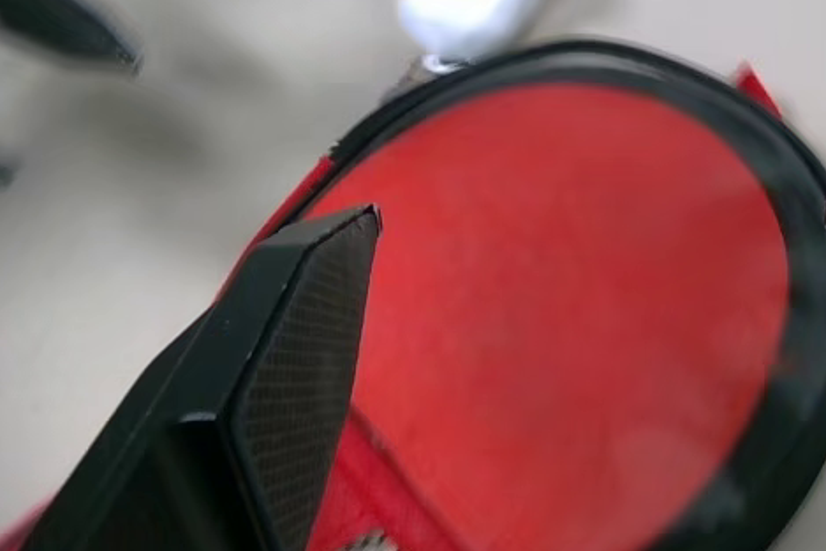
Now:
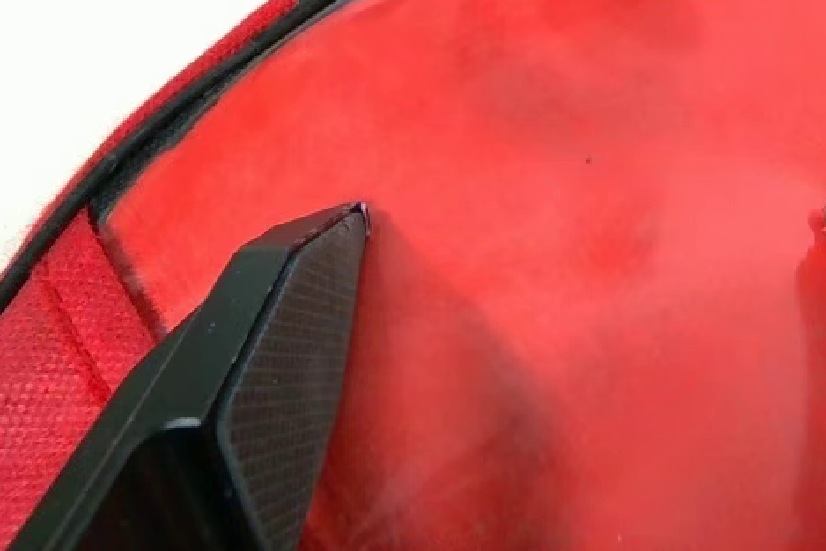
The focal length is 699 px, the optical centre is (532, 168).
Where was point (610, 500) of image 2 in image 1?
[533, 419]
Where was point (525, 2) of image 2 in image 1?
[483, 172]
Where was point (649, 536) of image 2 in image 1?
[552, 433]
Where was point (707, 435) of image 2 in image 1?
[580, 385]
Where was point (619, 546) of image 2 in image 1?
[537, 439]
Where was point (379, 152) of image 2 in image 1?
[409, 260]
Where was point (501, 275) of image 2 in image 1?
[475, 317]
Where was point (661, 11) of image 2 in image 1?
[557, 171]
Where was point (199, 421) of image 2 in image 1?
on the gripper
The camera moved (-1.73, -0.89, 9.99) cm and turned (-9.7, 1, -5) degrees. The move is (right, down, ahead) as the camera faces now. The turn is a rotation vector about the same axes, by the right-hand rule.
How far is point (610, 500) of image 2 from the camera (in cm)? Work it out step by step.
In image 1: (533, 419)
Lens distortion: small
Without the rotation = (533, 419) rotated by (9.7, -1, 5) degrees = (505, 291)
Parallax in y = 291 - 500 = -209 px
Pixels from centre = 291 - 168 = 123 px
Depth = (focal length * move down - pixels from centre * move ahead) / parallax = (699 * (-0.89) - 123 * 9.99) / (-209) = (-622.11 - 1228.77) / (-209) = -1850.88 / (-209) = 8.9 cm
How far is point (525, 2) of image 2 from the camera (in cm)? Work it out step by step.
In image 1: (483, 172)
Lens distortion: small
Without the rotation = (483, 172) rotated by (9.7, -1, 5) degrees = (475, 48)
Parallax in x = 475 - 525 = -50 px
Pixels from centre = 475 - 532 = -57 px
Depth = (focal length * move right - pixels from centre * move ahead) / parallax = (699 * (-1.73) - (-57) * 9.99) / (-50) = (-1209.27 - (-569.43)) / (-50) = -639.84 / (-50) = 12.8 cm
